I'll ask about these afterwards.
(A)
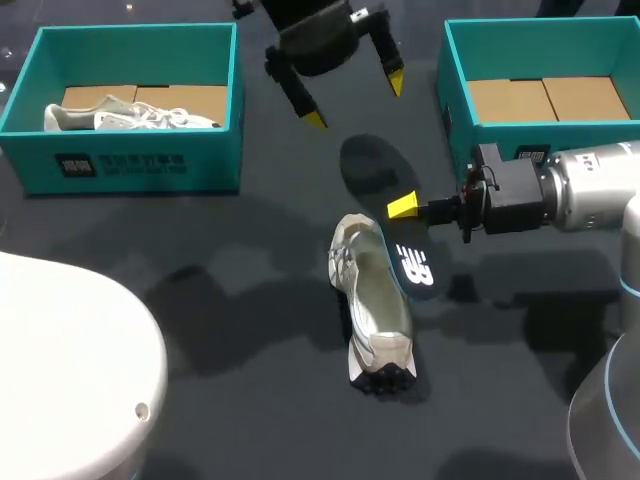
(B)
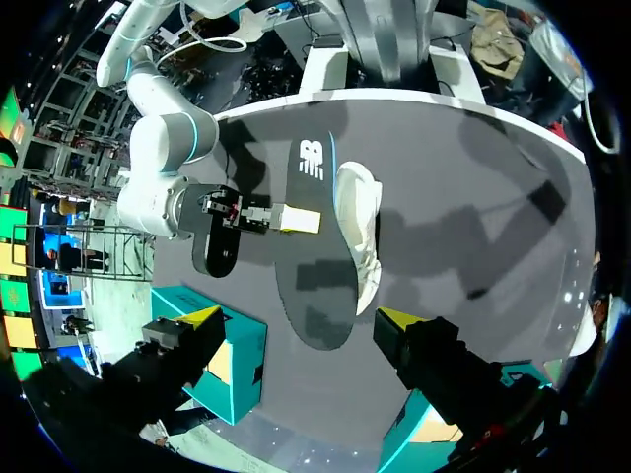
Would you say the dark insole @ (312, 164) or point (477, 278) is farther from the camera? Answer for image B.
Point (477, 278).

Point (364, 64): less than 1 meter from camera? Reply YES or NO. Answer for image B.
YES.

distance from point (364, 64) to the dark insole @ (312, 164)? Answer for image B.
About 0.760 meters.

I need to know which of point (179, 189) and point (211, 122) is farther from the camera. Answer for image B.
Point (211, 122).

